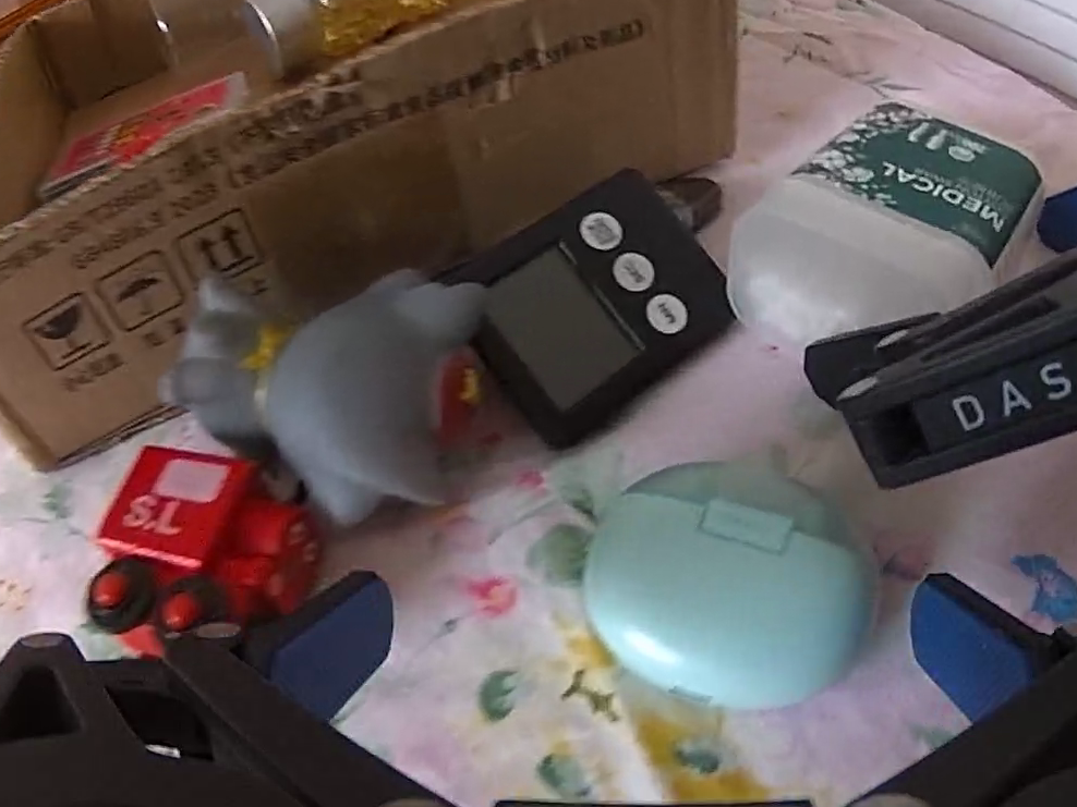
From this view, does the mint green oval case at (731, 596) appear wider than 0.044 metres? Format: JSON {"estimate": true}
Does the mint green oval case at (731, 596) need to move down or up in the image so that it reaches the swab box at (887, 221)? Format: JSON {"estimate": "up"}
